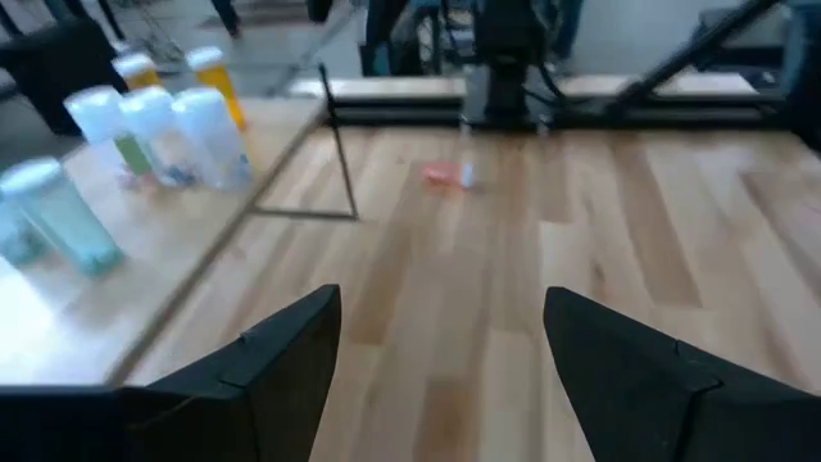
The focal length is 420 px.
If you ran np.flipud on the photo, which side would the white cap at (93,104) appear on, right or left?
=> left
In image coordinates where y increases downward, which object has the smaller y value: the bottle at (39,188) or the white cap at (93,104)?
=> the white cap
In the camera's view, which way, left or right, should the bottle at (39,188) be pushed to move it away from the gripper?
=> left
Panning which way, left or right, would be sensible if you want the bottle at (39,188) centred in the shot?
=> left
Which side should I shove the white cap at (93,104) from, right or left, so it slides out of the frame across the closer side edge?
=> right
